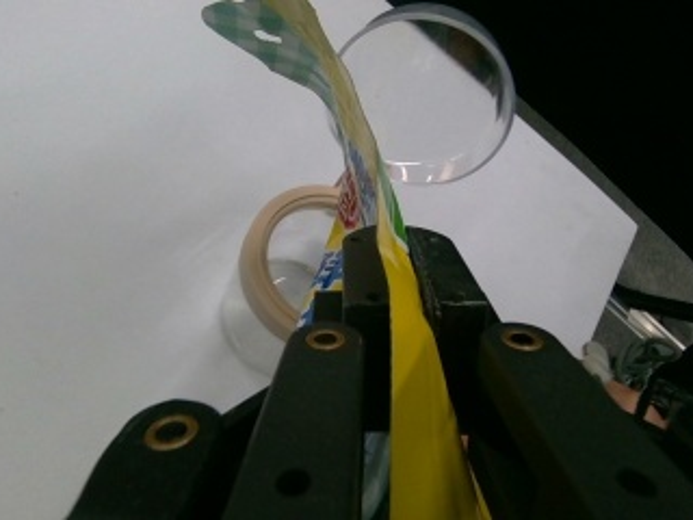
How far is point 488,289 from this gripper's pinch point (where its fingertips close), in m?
0.268

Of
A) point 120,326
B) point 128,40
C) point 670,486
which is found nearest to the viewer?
point 670,486

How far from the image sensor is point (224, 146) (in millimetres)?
328

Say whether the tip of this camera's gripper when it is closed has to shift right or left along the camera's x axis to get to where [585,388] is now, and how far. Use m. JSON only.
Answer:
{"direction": "right", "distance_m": 0.022}

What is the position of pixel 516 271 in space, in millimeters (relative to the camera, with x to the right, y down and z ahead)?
(136, 10, 377)

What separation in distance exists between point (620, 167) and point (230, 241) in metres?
1.150

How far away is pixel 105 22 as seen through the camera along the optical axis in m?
0.333

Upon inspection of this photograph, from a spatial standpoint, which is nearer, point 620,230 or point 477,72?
point 477,72

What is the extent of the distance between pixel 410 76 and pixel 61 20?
0.268m

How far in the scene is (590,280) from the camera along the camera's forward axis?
40.1 centimetres

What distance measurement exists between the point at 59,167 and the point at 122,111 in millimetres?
57

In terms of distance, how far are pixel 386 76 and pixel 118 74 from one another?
21.6 cm

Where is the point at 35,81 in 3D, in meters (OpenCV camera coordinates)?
(-0.198, -0.114, 0.298)

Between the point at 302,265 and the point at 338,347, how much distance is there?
0.242m

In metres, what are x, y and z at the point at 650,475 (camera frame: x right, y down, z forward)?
(0.032, 0.023, 0.050)

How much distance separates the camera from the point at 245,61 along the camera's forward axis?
363mm

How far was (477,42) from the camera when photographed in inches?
6.85

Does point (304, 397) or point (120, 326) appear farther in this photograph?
point (120, 326)

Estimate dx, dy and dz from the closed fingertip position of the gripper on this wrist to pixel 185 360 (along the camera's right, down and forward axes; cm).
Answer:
(-10.1, 5.5, 15.4)

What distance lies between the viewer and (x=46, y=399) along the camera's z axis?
0.235m

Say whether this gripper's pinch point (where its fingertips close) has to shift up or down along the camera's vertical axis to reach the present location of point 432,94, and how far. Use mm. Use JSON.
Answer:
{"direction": "up", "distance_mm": 74}

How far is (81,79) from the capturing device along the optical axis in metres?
0.309

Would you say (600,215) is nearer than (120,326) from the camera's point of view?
No

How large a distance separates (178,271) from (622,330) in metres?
1.378

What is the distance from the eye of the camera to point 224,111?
13.33 inches

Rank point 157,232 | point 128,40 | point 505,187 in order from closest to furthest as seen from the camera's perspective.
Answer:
point 157,232 < point 128,40 < point 505,187

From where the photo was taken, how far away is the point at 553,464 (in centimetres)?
5.3
